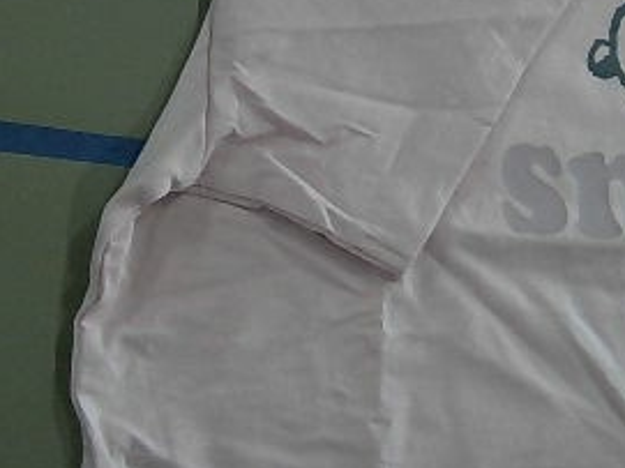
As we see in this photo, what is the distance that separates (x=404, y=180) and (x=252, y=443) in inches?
4.05

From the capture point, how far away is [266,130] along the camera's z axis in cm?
36.4

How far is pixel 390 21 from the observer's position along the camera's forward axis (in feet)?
1.273

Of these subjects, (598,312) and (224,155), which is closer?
(224,155)

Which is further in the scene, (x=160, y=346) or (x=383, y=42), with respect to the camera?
(x=383, y=42)

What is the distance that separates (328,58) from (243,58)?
3.1cm

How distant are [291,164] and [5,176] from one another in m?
0.094

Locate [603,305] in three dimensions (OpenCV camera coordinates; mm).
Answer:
(103, 25, 389)

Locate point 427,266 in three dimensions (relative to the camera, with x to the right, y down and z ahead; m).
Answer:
(0.040, 0.011, 0.373)

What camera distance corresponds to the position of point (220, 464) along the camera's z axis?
13.40 inches

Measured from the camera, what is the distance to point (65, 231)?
34.2cm

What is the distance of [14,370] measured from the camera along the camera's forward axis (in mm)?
330

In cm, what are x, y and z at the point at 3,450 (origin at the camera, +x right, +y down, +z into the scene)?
(-9.2, 6.4, 32.5)

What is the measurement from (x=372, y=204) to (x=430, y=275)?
0.031 metres

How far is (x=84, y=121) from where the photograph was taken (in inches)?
13.79

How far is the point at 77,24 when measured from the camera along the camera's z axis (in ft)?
1.167

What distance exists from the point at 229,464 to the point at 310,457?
0.026 m

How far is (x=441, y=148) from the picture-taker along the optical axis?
38.2 centimetres

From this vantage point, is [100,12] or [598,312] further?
[598,312]

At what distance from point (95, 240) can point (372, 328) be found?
9.6 cm

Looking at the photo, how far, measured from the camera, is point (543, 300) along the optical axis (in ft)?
1.255
